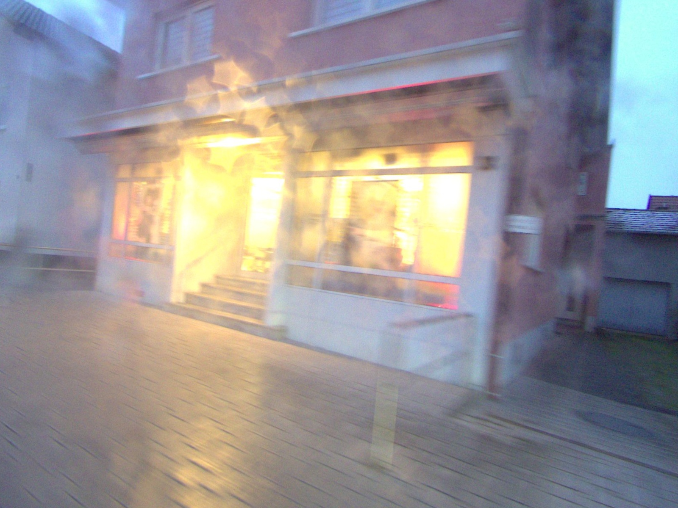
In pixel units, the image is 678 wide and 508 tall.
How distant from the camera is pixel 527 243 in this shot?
22.7ft

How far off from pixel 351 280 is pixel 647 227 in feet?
54.3

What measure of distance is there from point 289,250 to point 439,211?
2.40m

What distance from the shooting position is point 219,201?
8.25m

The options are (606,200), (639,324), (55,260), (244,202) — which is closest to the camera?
(244,202)

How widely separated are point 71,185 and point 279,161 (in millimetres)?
8907

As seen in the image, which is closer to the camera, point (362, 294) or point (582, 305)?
point (362, 294)

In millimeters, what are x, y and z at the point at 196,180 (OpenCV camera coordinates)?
(-2719, -1360, 7897)

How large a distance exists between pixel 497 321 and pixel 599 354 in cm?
802

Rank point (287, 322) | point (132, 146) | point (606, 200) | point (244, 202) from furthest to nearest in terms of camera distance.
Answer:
1. point (606, 200)
2. point (244, 202)
3. point (132, 146)
4. point (287, 322)

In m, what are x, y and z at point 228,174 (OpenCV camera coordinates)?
(-2.23, -1.54, 8.38)

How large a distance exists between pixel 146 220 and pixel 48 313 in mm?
2766

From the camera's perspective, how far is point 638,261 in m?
17.2

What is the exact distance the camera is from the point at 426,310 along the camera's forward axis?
5382mm

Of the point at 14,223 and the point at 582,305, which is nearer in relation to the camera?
the point at 14,223

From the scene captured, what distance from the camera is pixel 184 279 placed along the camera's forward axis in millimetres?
7713

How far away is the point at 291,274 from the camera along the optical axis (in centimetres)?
657

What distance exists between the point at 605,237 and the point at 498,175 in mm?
13512

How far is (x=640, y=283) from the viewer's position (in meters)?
17.3

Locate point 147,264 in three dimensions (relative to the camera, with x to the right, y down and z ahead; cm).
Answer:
(-398, 21, 850)

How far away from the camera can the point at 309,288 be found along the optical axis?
6.33 meters

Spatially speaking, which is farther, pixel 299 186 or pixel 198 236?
pixel 198 236

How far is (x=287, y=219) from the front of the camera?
6441 mm
